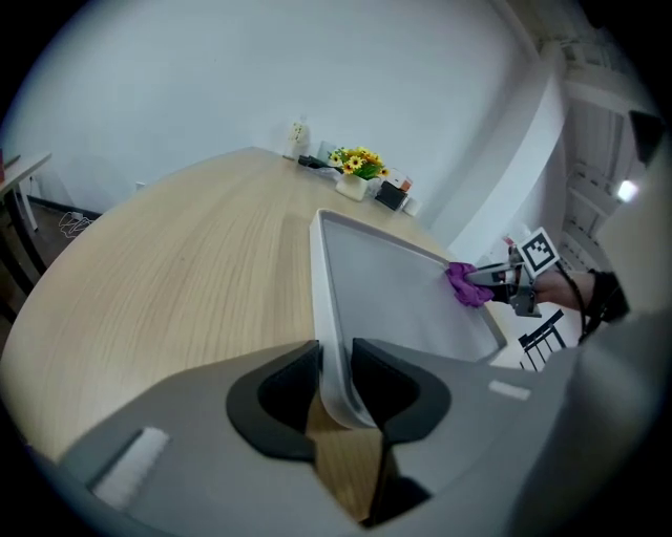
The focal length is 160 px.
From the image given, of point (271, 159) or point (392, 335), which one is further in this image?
point (271, 159)

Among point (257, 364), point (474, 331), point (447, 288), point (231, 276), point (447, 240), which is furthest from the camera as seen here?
point (447, 240)

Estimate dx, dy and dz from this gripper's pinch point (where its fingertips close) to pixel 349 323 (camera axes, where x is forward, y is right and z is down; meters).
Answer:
(0.022, 0.002, -0.004)

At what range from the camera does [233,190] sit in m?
0.233

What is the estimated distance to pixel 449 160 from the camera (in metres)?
0.804

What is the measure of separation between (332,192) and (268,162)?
258 millimetres

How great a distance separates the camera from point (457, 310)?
0.217 meters

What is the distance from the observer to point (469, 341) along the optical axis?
17.3cm

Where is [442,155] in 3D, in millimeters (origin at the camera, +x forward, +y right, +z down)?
(776, 674, -711)

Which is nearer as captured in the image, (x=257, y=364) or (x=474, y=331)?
(x=257, y=364)

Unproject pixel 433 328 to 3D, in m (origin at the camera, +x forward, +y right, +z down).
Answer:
(0.161, 0.112, 0.073)

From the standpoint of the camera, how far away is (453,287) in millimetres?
300

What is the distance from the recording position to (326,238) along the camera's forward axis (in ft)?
0.701

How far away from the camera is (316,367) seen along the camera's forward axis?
0.098 m

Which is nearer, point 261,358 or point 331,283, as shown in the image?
point 261,358

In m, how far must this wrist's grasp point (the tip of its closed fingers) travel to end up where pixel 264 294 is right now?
0.078

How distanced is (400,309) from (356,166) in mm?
416

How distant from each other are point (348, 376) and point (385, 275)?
0.140 m

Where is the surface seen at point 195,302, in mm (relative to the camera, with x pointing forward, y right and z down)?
(93, -105, 27)

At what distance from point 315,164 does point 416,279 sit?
0.641 m

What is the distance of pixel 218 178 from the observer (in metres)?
0.243

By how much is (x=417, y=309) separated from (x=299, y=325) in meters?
0.135

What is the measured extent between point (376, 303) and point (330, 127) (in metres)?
0.867

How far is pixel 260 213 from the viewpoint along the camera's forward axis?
0.215 m

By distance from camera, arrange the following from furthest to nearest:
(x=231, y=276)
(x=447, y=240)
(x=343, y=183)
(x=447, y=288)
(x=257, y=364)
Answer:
(x=447, y=240) > (x=343, y=183) > (x=447, y=288) > (x=231, y=276) > (x=257, y=364)

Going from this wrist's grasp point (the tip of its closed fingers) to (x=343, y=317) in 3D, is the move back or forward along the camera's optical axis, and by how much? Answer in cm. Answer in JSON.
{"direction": "forward", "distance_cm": 2.5}

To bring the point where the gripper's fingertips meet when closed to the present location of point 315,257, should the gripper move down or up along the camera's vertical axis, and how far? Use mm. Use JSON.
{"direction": "up", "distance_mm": 63}
